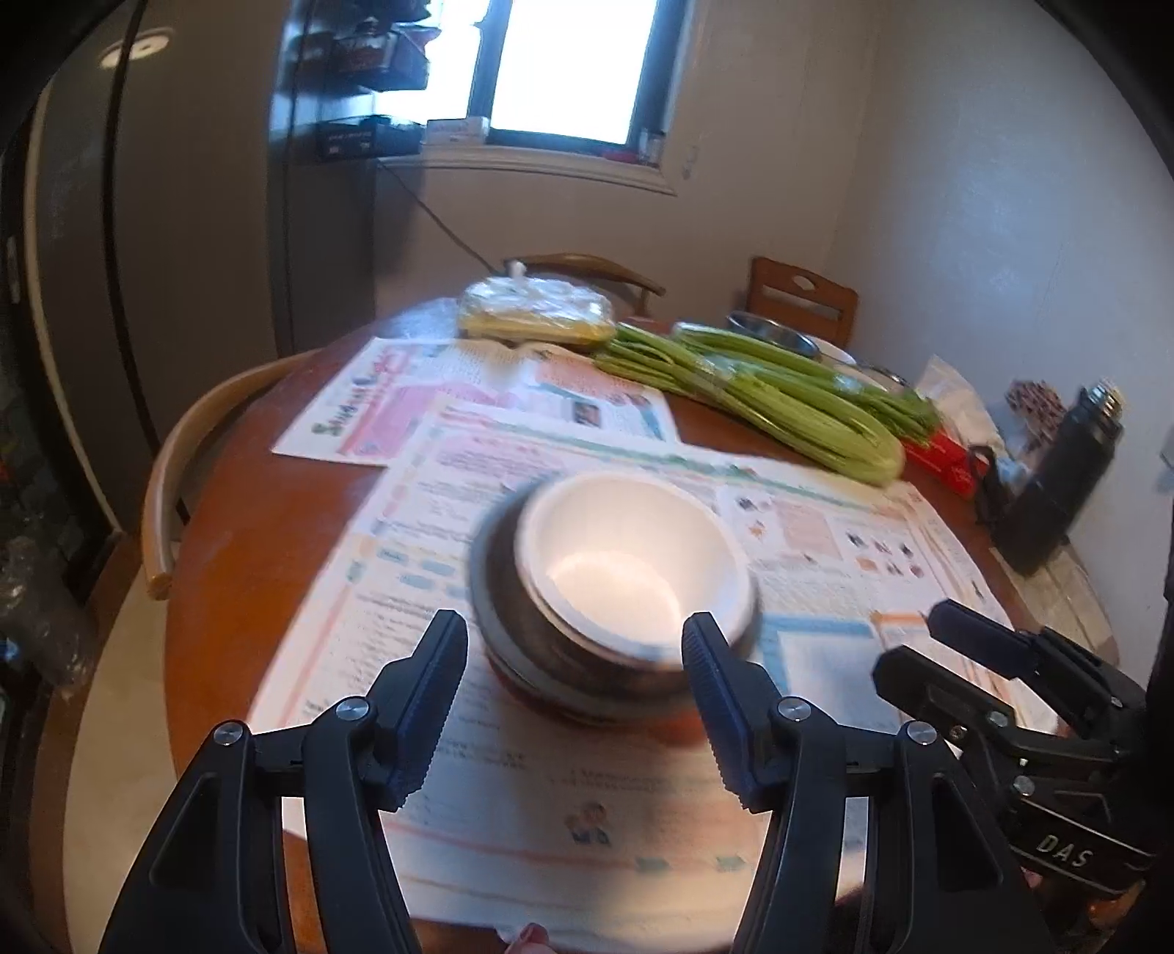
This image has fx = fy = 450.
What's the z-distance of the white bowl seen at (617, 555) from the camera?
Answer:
Close to 0.244 m.
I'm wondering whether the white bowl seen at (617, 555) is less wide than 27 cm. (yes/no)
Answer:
Yes.
